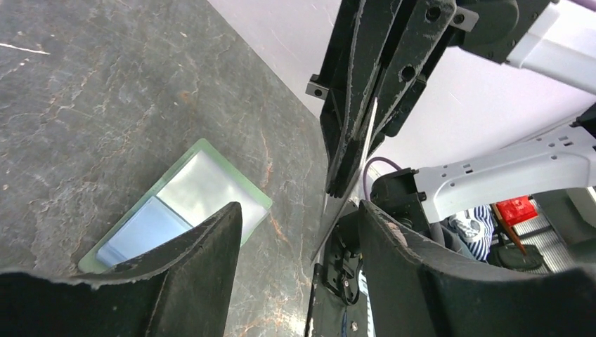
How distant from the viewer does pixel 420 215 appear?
15.33 inches

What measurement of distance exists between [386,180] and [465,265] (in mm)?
373

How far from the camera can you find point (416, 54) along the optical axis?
171mm

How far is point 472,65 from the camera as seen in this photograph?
1.922 feet

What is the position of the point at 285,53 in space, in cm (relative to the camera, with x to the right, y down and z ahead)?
(-3.5, -23.8, 62.0)

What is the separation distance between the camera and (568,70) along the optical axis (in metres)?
0.272

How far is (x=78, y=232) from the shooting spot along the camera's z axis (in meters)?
0.223

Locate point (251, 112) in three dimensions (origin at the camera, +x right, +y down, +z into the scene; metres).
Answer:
(-0.081, -0.089, 0.477)

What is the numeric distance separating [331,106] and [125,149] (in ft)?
0.653

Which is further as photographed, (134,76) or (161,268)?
(134,76)

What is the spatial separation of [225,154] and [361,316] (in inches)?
11.63

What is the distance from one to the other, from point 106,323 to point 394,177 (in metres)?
0.416

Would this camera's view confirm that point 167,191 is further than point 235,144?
No

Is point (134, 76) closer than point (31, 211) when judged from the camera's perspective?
No

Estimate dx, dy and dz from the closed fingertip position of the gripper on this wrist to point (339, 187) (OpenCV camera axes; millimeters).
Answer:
(23, -8, 28)

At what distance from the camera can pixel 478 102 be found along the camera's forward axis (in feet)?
2.054

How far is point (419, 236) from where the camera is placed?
97 mm

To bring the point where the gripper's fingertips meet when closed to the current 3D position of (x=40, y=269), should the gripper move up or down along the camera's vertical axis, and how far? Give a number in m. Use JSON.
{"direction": "down", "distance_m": 0.047}

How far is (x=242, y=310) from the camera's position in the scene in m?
0.296

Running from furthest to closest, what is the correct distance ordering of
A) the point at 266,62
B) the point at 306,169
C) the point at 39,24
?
the point at 266,62 → the point at 306,169 → the point at 39,24

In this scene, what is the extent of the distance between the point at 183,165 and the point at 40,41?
16.5 cm

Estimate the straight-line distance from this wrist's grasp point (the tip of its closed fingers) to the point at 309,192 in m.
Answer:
0.347

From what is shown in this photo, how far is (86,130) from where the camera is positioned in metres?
0.264

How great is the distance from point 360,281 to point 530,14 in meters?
0.383

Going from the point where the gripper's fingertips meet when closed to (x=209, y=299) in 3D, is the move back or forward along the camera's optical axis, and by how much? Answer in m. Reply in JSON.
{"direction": "back", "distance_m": 0.057}

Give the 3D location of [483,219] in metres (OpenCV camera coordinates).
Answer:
(0.497, 0.137, 0.830)

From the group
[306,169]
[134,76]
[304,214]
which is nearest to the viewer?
[134,76]
